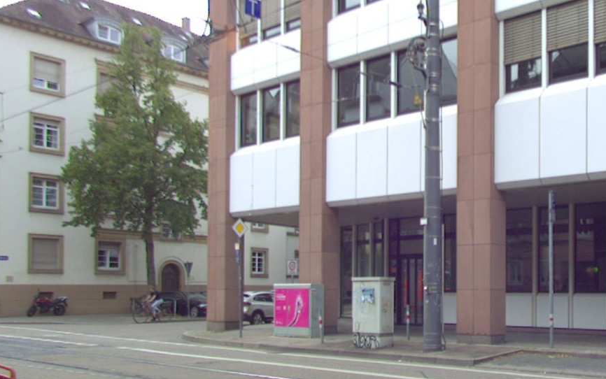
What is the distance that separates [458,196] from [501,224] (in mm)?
1268

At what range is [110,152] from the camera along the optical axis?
3651cm

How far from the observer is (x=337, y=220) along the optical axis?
21.2 metres

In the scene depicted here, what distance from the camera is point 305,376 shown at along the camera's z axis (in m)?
11.9

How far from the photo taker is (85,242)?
42.2 m

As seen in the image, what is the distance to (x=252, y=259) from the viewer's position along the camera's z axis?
54328 millimetres

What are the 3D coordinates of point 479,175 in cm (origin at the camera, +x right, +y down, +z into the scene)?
(430, -37, 1666)

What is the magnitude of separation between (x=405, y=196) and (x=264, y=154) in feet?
20.7

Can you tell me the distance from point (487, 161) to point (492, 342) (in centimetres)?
426

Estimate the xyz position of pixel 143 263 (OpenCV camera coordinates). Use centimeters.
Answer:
(-929, 441, 4425)

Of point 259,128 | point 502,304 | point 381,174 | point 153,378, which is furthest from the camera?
point 259,128

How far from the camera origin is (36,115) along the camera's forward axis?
41372 mm

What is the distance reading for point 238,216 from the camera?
24248 mm

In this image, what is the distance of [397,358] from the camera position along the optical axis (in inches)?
592

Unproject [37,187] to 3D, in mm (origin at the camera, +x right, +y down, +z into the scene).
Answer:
(-14005, 95, 41437)

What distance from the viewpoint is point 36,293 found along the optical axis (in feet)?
132

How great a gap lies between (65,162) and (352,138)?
25.9 metres

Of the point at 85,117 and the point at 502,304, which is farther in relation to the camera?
the point at 85,117

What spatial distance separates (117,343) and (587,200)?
46.5ft

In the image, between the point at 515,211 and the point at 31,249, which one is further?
the point at 31,249

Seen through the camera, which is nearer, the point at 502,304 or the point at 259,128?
the point at 502,304

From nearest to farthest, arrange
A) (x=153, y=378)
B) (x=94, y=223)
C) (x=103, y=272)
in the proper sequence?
(x=153, y=378) < (x=94, y=223) < (x=103, y=272)

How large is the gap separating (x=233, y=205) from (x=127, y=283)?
2116 cm
